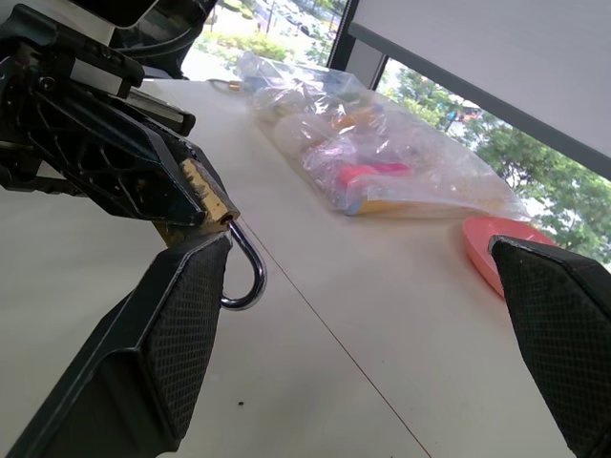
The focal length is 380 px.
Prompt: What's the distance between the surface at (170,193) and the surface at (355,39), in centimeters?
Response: 90 cm

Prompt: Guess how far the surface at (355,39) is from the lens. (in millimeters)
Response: 872 mm

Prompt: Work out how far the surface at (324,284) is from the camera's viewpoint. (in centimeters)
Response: 34 cm

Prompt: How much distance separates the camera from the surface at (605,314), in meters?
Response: 0.06 m

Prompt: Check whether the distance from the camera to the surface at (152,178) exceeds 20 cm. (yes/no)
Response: no

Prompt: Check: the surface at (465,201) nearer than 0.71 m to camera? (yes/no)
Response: yes

